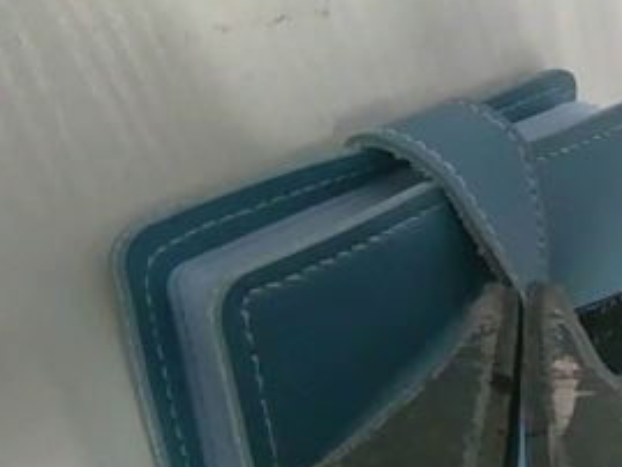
[INFO] camera-to-card holder near [324, 308] distance: 5.2in
[INFO] farther from lens, point [246, 156] or point [3, 329]: point [246, 156]
[INFO] more remote of point [530, 63] and point [347, 364]: point [530, 63]
[INFO] camera depth of point [174, 343]: 5.5in
[INFO] distance camera to point [121, 253]: 5.4in
[INFO] measured depth of point [454, 47]: 7.0in
